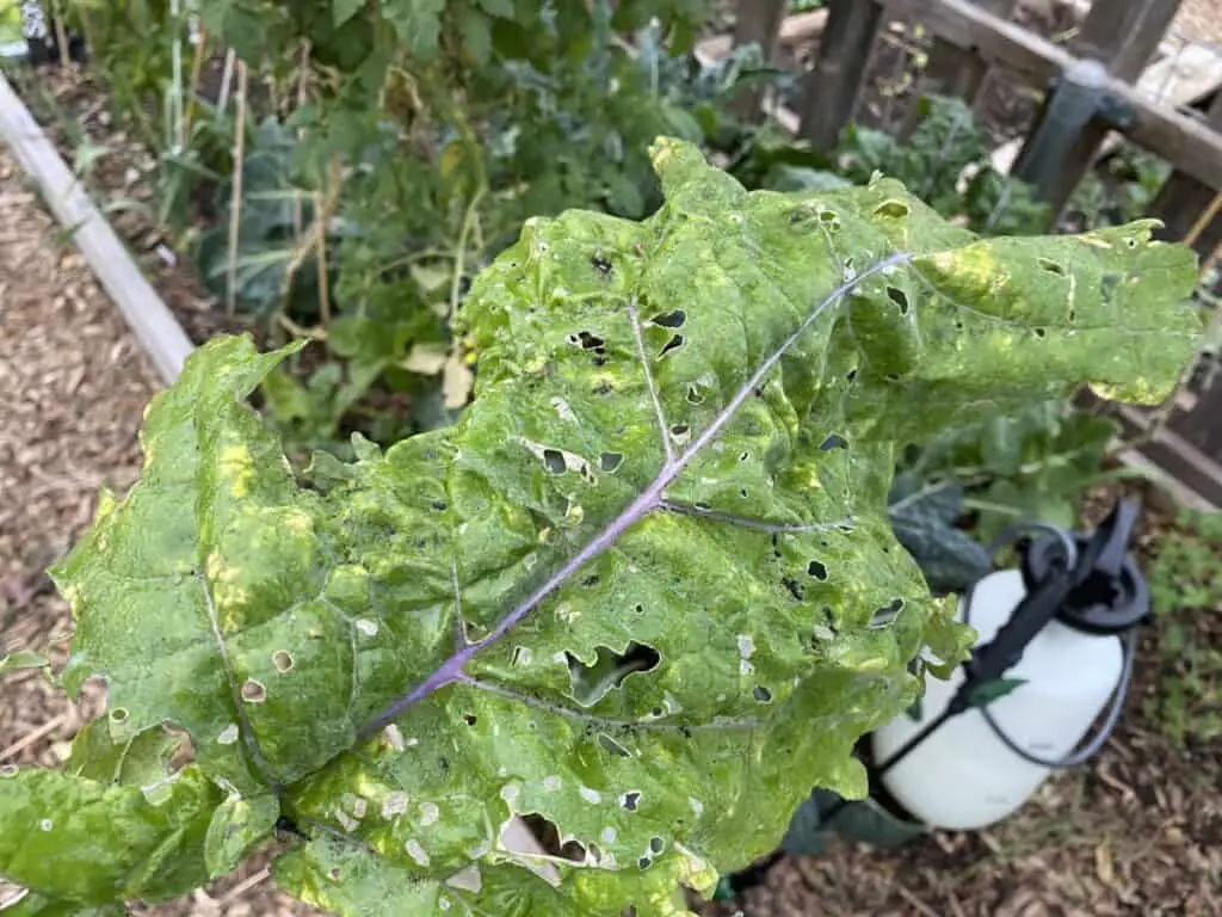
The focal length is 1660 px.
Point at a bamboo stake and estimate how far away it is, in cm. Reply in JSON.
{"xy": [238, 185], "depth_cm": 193.5}
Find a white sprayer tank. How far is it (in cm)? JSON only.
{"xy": [1023, 714], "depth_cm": 150.2}
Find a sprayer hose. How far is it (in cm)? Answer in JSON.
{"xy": [1119, 685], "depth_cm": 145.8}
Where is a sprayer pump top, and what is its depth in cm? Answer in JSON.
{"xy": [1096, 574], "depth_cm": 133.9}
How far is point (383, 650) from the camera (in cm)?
102.4
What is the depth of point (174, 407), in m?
1.059
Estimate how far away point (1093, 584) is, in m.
1.347
